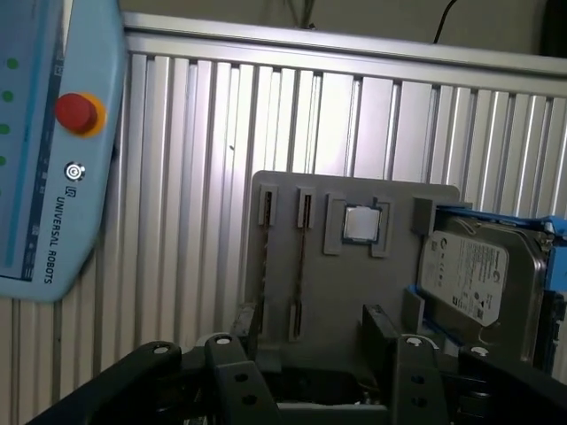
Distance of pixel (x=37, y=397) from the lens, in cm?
36 centimetres from the camera.
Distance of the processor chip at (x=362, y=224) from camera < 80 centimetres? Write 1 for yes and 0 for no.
1
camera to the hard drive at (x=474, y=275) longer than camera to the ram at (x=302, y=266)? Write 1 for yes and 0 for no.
0
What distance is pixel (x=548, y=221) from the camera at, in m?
That's 0.20 metres.
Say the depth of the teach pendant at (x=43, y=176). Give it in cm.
That's 30 centimetres.
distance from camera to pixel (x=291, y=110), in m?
The camera is 0.34 metres from pixel (x=291, y=110).
